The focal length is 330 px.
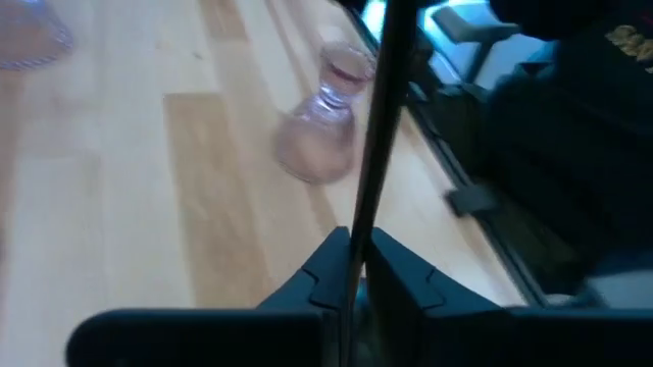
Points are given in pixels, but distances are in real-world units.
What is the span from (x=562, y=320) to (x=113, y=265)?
222mm

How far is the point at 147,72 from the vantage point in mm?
288

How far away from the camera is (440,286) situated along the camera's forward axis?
6.6 centimetres

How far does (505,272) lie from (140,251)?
0.277 m

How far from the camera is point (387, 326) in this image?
0.258 ft

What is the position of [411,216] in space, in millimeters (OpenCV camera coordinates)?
(71, 25, 282)

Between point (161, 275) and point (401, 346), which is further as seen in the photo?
point (161, 275)

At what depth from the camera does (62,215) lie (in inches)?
7.91

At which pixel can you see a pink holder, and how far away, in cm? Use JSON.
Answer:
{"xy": [321, 133], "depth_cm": 25.6}

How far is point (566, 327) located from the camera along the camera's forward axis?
35mm

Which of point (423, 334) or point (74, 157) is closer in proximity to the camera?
point (423, 334)

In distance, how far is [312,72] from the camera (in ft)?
1.177

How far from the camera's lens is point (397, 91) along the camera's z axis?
2.48 inches

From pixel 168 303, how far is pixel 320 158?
147 mm

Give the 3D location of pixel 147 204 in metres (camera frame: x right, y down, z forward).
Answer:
(-0.122, 0.011, 0.221)

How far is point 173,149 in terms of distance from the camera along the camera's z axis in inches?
9.91

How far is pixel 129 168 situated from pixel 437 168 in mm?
266

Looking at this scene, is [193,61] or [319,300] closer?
[319,300]
